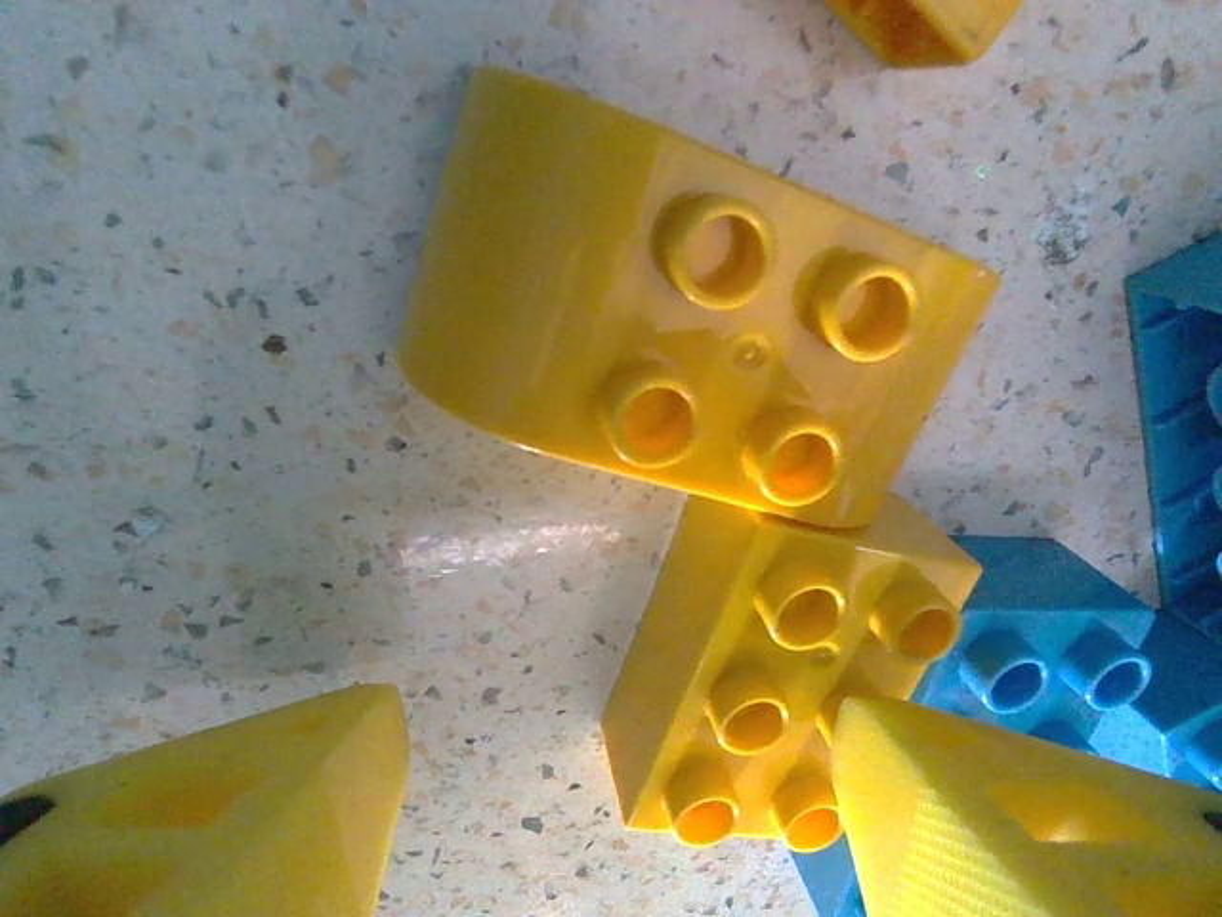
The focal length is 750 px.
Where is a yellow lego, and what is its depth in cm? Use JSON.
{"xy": [642, 306], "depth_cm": 6.7}
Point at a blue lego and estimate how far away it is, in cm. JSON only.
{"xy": [1173, 295], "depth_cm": 9.3}
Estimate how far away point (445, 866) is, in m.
0.121
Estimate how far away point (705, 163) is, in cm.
6.4
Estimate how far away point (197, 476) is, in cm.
8.6
